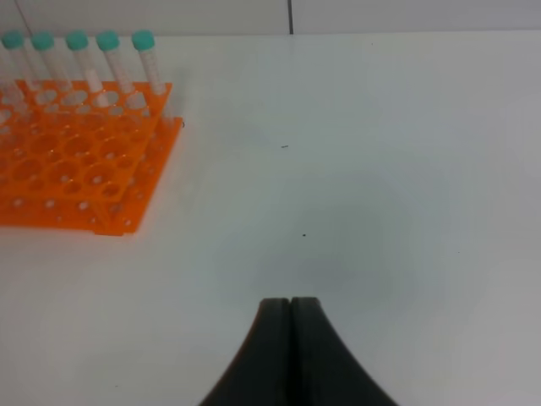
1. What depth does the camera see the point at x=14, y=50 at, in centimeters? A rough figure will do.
54 centimeters.
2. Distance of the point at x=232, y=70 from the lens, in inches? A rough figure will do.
26 inches.
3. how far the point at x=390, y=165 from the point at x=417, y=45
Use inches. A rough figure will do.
9 inches.
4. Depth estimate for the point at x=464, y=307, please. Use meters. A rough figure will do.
0.42 meters.
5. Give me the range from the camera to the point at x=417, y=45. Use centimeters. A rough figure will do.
67 centimeters.
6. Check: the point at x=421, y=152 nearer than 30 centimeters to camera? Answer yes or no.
No.
